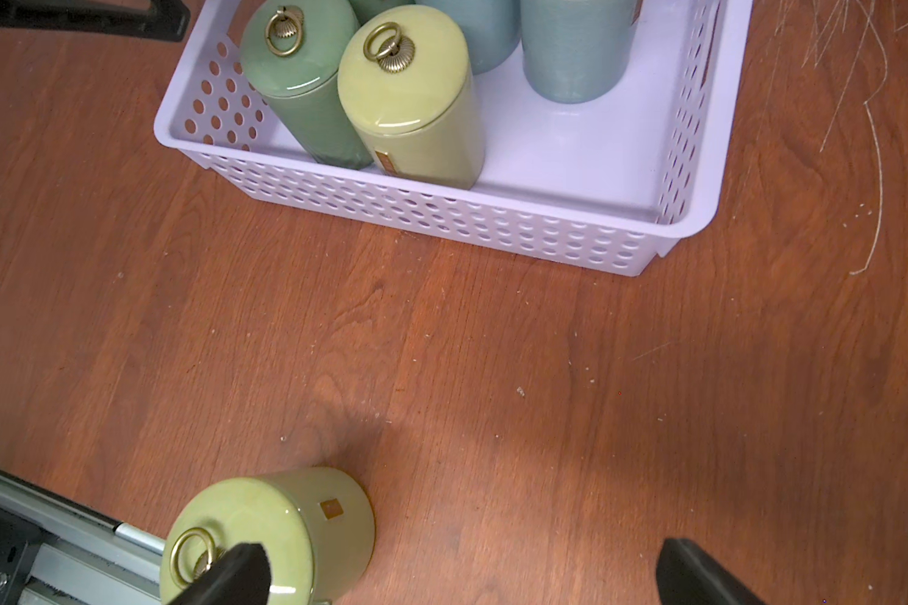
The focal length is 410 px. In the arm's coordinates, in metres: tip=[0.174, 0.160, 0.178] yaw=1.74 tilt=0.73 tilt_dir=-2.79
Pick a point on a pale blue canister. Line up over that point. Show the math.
Pale blue canister: at (580, 11)
Spot straight below the gripper: (511, 493)
Error right in the picture ≈ 0.050 m
Error up in the picture ≈ 0.255 m
Picture right, in the arm's axes = (cos(yaw), sin(yaw)) = (cos(1.74), sin(1.74)) = (-0.168, 0.986)
Picture up, in the arm's axes = (-sin(yaw), cos(yaw)) = (-0.986, -0.168)
Move = error right * picture right + error up * picture up = 0.050 * (-0.168, 0.986) + 0.255 * (-0.986, -0.168) = (-0.260, 0.006) m
Target = tip + move = (0.174, 0.160) + (-0.260, 0.006) = (-0.086, 0.166) m
Length of the move = sqrt((-0.260)^2 + 0.006^2) = 0.260 m
Lined up to begin with (within 0.02 m)? 0.260 >= 0.02, so no
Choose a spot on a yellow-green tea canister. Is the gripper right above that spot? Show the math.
Yellow-green tea canister: at (303, 511)
Spot straight below the gripper: (511, 493)
Error right in the picture ≈ -0.096 m
Error up in the picture ≈ -0.003 m
Picture right, in the arm's axes = (cos(yaw), sin(yaw)) = (cos(1.74), sin(1.74)) = (-0.168, 0.986)
Picture up, in the arm's axes = (-sin(yaw), cos(yaw)) = (-0.986, -0.168)
Move = error right * picture right + error up * picture up = -0.096 * (-0.168, 0.986) + (-0.003) * (-0.986, -0.168) = (0.019, -0.094) m
Target = tip + move = (0.174, 0.160) + (0.019, -0.094) = (0.193, 0.066) m
Length of the move = sqrt(0.019^2 + (-0.094)^2) = 0.096 m
Lined up (within 0.02 m)? 0.096 >= 0.02, so no
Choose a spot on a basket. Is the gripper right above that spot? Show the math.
Basket: at (596, 186)
Spot straight below the gripper: (511, 493)
Error right in the picture ≈ 0.064 m
Error up in the picture ≈ 0.193 m
Picture right, in the arm's axes = (cos(yaw), sin(yaw)) = (cos(1.74), sin(1.74)) = (-0.168, 0.986)
Picture up, in the arm's axes = (-sin(yaw), cos(yaw)) = (-0.986, -0.168)
Move = error right * picture right + error up * picture up = 0.064 * (-0.168, 0.986) + 0.193 * (-0.986, -0.168) = (-0.201, 0.031) m
Target = tip + move = (0.174, 0.160) + (-0.201, 0.031) = (-0.027, 0.191) m
Length of the move = sqrt((-0.201)^2 + 0.031^2) = 0.203 m
Lined up (within 0.02 m)? 0.203 >= 0.02, so no
